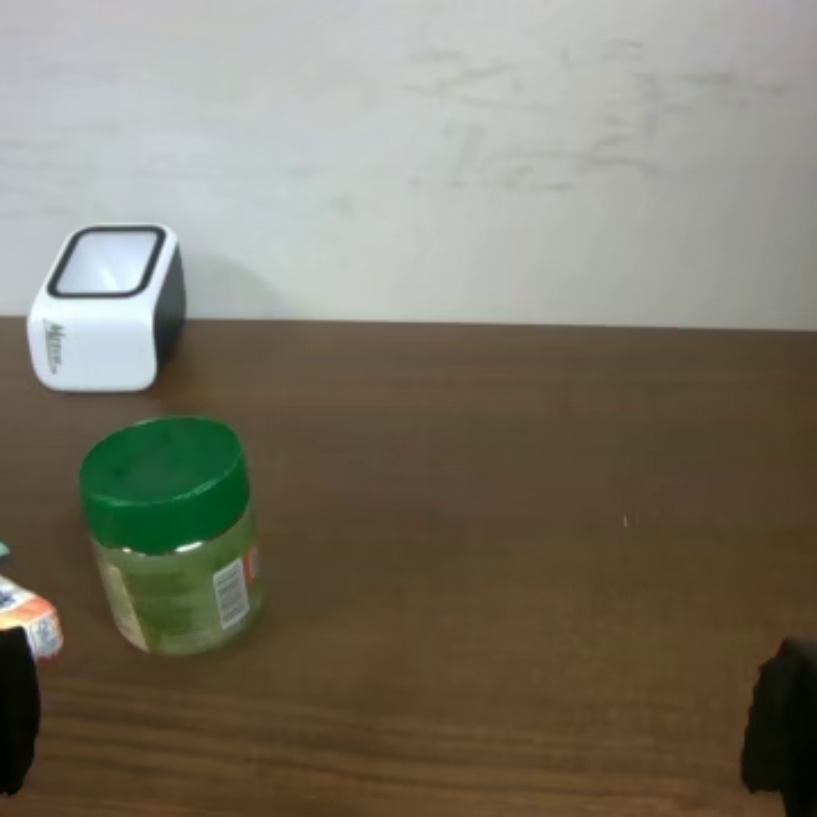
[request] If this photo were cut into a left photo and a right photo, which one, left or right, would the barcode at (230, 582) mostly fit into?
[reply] Left
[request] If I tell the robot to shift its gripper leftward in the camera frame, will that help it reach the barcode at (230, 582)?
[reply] Yes
